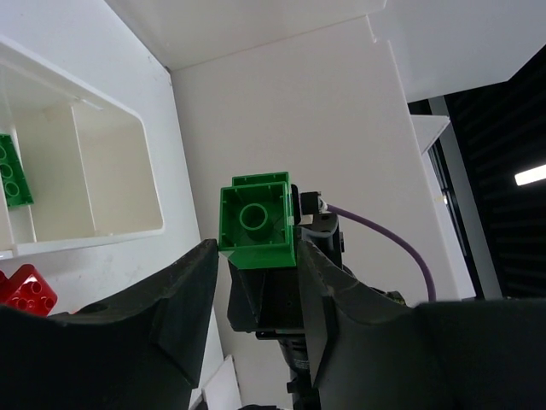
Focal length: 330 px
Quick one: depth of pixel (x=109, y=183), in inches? 15.0
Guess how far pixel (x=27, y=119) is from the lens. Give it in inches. 12.0
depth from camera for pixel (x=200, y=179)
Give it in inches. 32.6
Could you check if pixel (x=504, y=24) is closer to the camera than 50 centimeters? No
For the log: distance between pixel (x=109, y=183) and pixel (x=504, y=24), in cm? 112.5
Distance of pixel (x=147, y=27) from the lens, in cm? 69.7
